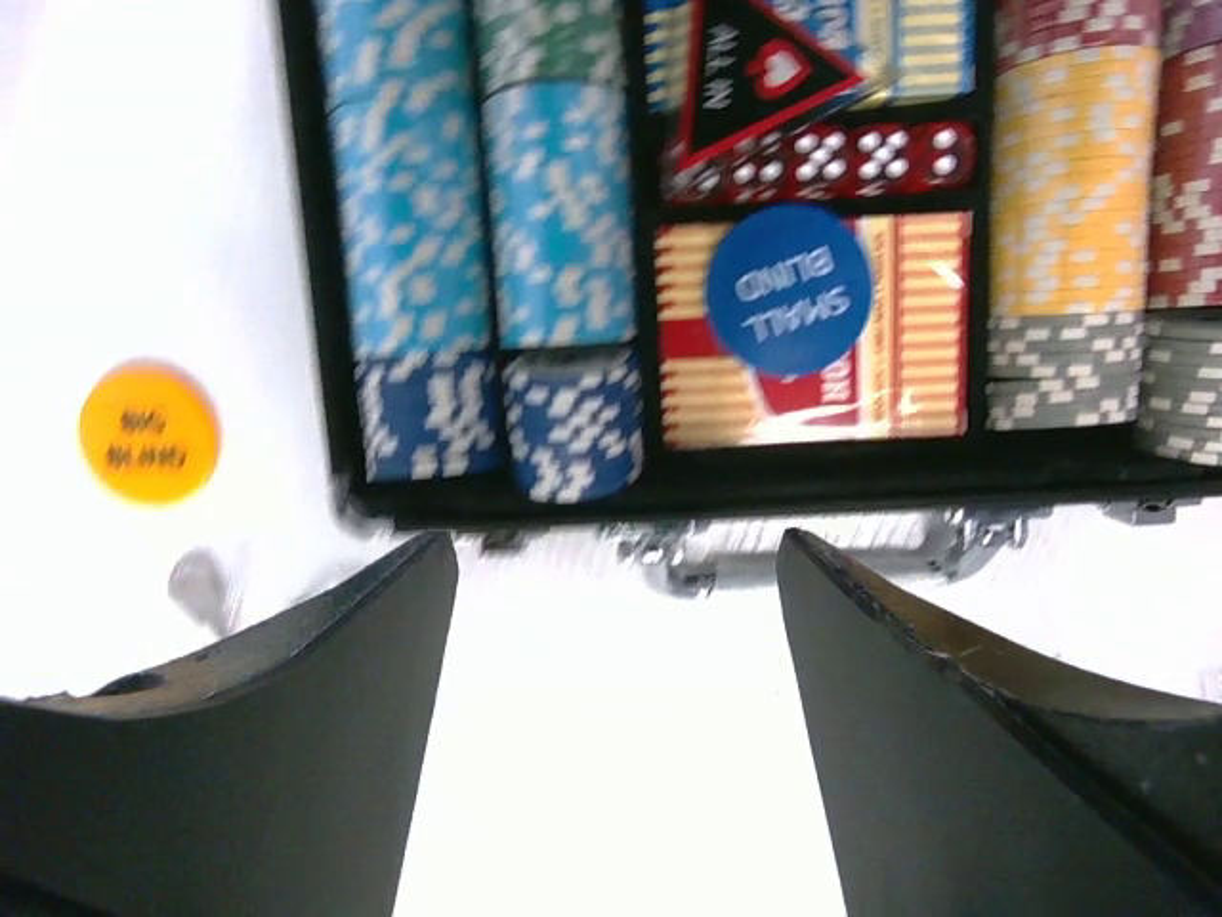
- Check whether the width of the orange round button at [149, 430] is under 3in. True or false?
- True.
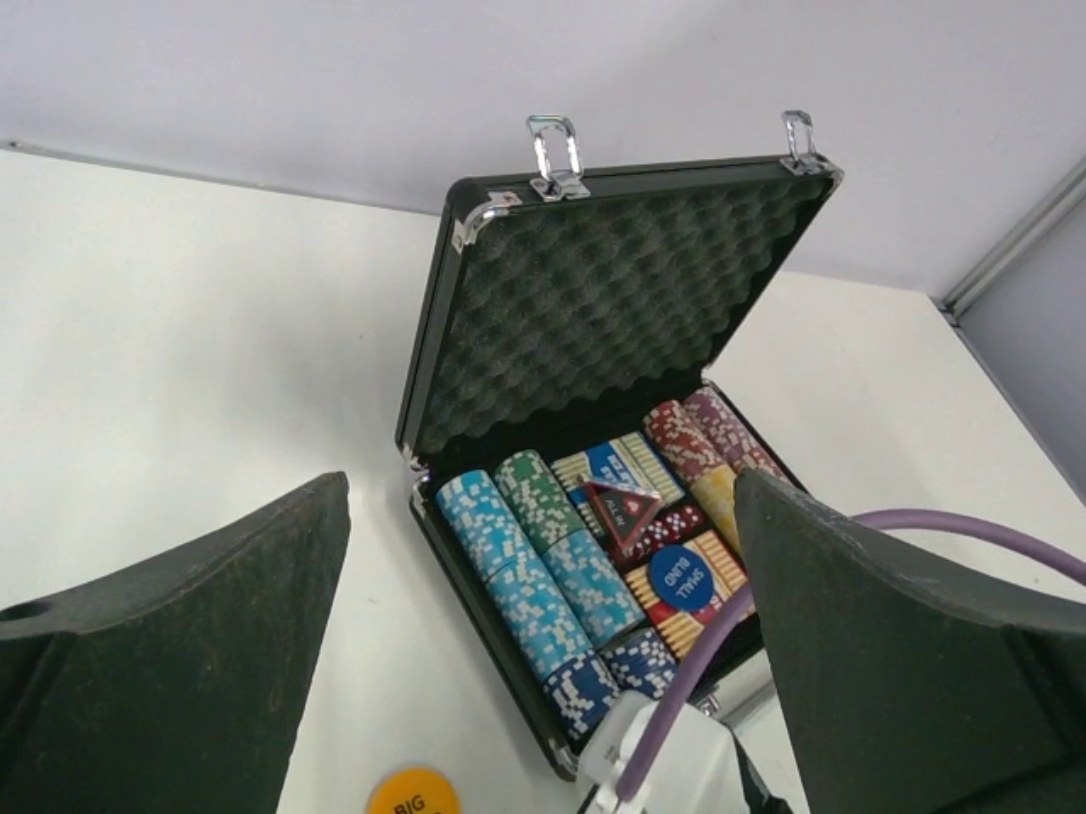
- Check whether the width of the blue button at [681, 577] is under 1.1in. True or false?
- False.
